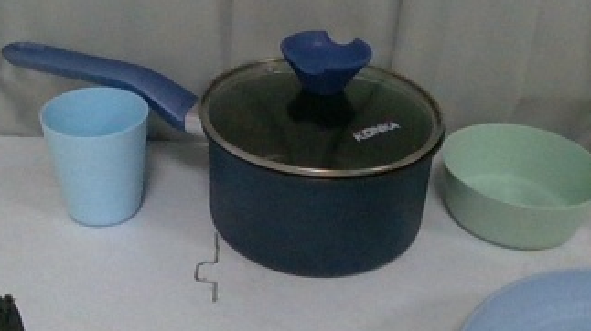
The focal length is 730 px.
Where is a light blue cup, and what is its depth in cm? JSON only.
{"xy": [114, 185], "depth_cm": 52.5}
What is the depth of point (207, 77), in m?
0.59
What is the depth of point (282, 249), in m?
0.49
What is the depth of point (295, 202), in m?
0.46
